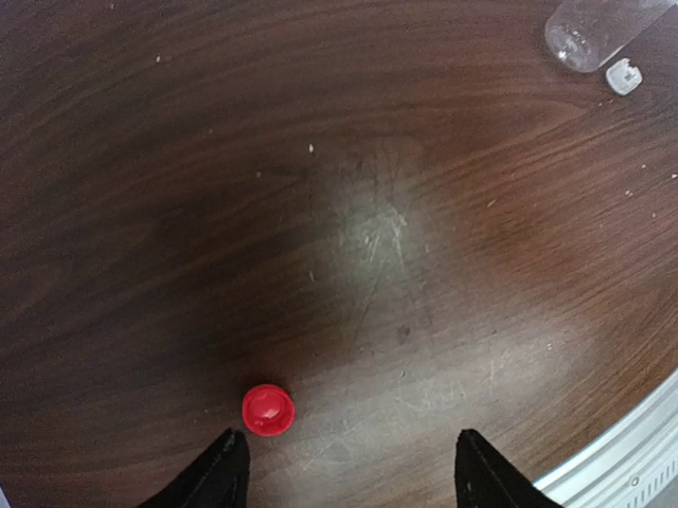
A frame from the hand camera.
Quick one, camera's view: which side of the labelled bottle located at [587, 31] is farther from the gripper, left or right?
Right.
Which side of the labelled bottle located at [587, 31] is the midpoint between the red cap located at [267, 404] and the labelled bottle located at [587, 31], left or right?
Left.
